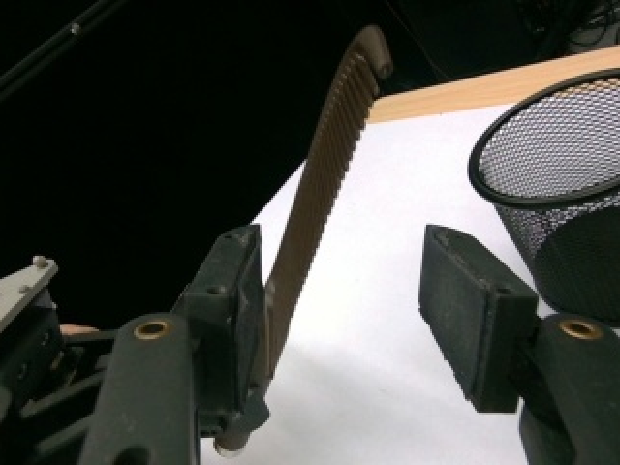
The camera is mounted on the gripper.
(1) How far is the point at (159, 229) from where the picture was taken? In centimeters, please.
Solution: 121.3
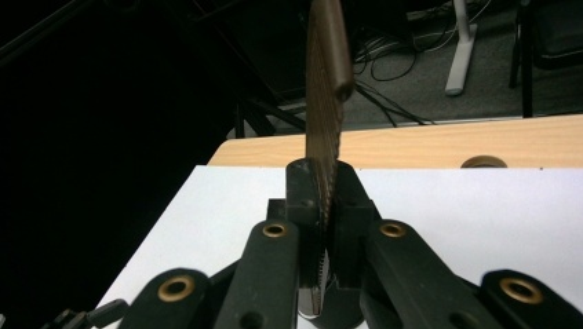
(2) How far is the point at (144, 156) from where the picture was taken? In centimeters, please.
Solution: 129.9
